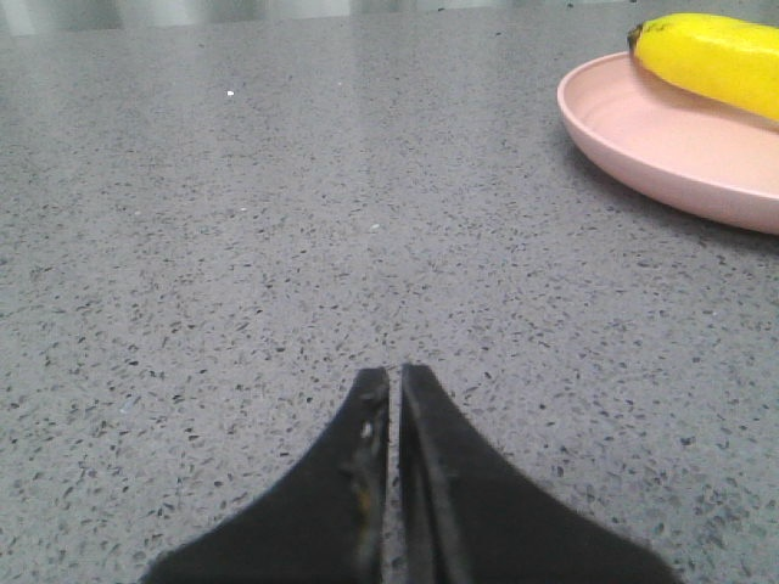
How far is the banana near (x=712, y=56) from my fingertips? Report lengths in millimetres. Just the number. 302
What is the fingertip distance to the plate near (x=657, y=134)? Report lengths in millimetres. Just the number. 280
